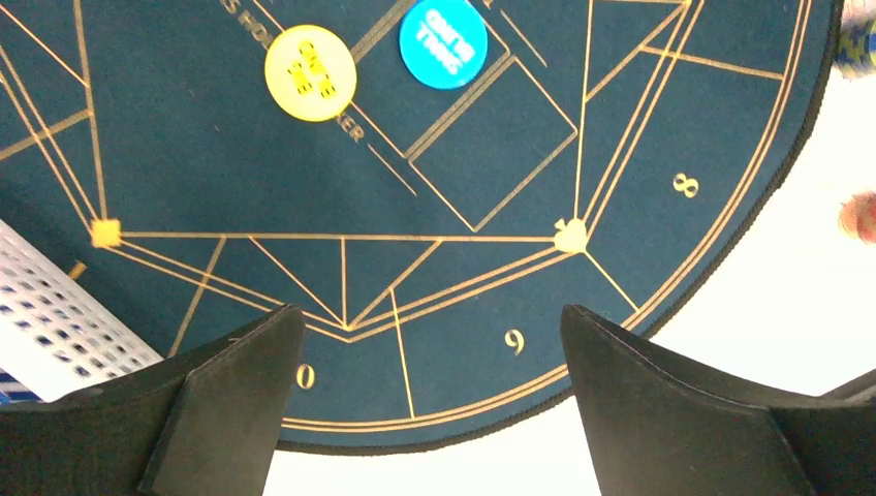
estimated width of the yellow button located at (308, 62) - 5 centimeters
